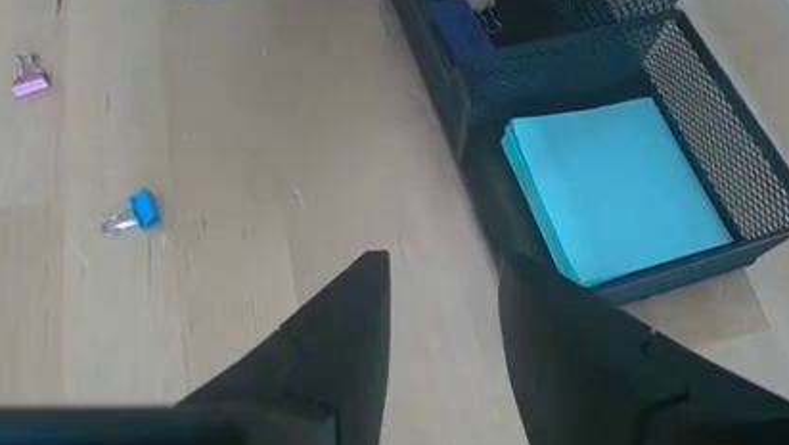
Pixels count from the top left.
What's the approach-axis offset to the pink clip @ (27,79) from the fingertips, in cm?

I'd say 19.7 cm.

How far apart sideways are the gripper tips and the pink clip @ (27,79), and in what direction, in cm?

Probably 18.6 cm to the left.

